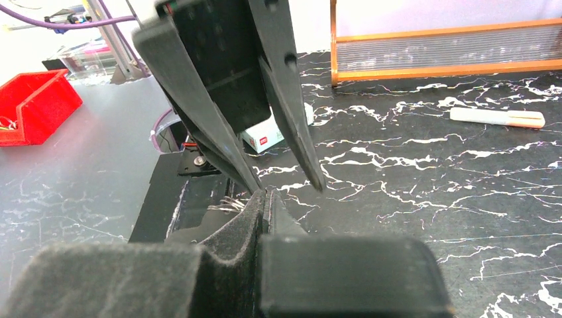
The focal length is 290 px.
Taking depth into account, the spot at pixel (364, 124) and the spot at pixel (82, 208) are 44.8 cm apart.
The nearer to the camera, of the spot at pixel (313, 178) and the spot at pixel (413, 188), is the spot at pixel (313, 178).
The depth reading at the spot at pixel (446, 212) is 33.4 cm.
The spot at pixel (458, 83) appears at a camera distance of 51.1 cm.
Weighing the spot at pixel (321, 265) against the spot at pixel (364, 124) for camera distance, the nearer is the spot at pixel (321, 265).
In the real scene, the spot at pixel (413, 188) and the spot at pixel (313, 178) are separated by 24.2 cm, point to point.
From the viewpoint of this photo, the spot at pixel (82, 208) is 41.6 cm away.
